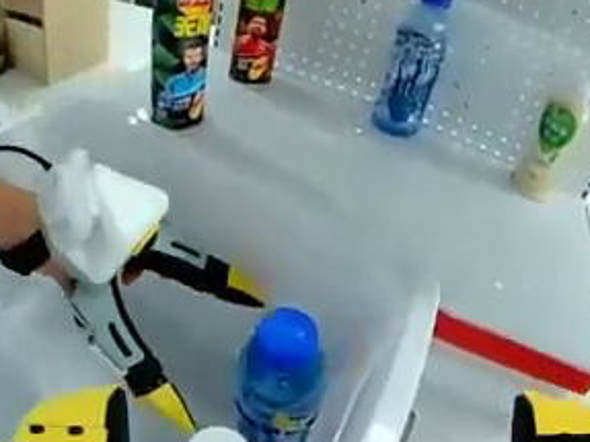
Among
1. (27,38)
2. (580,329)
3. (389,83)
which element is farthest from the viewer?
(27,38)

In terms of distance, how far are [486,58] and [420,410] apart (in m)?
0.478

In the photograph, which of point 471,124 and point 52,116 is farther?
point 471,124

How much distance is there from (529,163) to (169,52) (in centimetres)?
46.0

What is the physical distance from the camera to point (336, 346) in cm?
36.8

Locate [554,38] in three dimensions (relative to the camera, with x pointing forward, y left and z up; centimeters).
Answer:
(47.8, -35.3, 24.7)

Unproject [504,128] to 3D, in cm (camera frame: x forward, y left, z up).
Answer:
(58.7, -31.4, 13.6)

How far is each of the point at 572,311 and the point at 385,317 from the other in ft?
0.733

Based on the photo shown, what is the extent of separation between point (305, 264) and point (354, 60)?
425 mm

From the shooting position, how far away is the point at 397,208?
456 millimetres

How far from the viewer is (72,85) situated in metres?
0.878

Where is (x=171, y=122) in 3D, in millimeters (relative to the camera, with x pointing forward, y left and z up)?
(484, 145, 113)

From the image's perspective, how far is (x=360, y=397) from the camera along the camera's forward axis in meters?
0.274

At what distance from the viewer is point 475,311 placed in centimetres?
36.0

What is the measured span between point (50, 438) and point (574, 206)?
0.640 metres

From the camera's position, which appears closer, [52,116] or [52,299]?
[52,116]

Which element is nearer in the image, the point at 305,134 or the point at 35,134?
the point at 35,134

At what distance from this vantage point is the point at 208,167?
0.355 m

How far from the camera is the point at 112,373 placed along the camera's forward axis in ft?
1.378

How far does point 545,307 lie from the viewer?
0.372 meters

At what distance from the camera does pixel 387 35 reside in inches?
23.63

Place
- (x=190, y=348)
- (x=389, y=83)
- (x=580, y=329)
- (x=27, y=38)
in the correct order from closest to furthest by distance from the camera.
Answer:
1. (x=580, y=329)
2. (x=190, y=348)
3. (x=389, y=83)
4. (x=27, y=38)

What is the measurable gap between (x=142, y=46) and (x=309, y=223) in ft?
3.277
